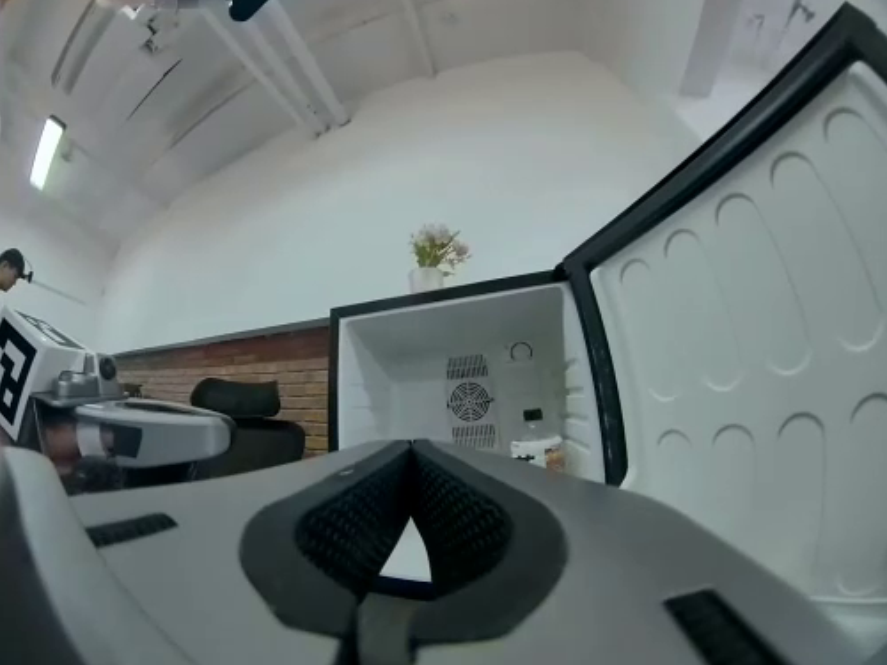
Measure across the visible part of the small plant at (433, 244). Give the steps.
Real size ~ 13.9 cm
Endpoints: (420, 229), (455, 268)
Size in the image = sqrt((455 - 420)**2 + (268 - 229)**2) = 52 px
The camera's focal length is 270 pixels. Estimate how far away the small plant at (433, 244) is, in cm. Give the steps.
Depth = focal length * real size / size in the image = 270 * 13.9 / 52 = 72.2 cm
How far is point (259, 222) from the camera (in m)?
1.51
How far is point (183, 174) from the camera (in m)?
2.04
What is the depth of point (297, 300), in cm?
121.2
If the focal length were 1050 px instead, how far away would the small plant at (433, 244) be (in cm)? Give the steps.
Depth = focal length * real size / size in the image = 1050 * 13.9 / 52 = 280.7 cm
